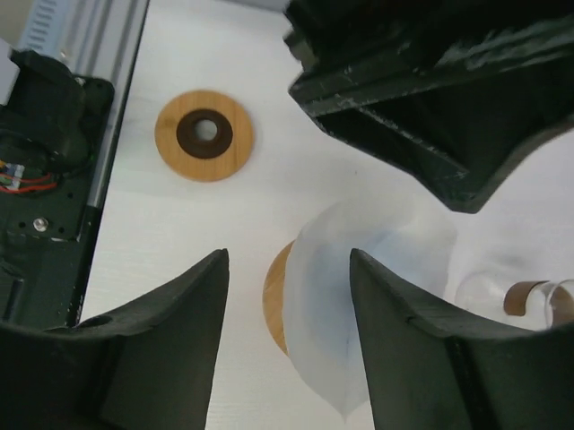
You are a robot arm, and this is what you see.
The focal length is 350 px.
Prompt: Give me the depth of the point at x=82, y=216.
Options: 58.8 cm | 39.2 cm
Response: 39.2 cm

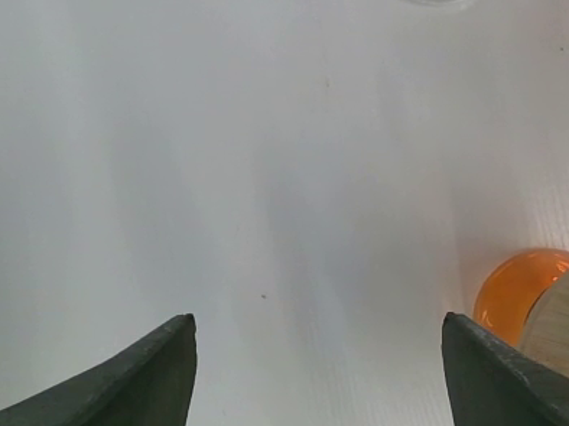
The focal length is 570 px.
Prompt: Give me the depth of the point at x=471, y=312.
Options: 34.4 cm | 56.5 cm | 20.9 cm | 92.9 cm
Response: 34.4 cm

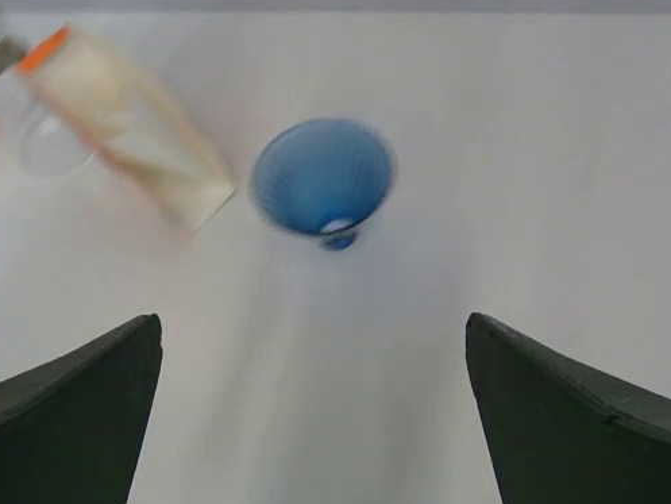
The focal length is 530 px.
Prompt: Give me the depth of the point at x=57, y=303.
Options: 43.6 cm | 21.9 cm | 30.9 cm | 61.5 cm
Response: 43.6 cm

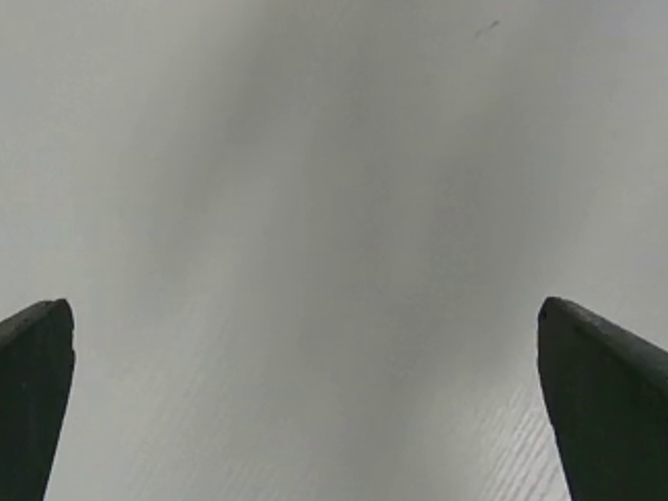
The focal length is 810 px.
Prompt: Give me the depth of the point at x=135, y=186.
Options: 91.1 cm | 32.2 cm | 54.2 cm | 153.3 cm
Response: 32.2 cm

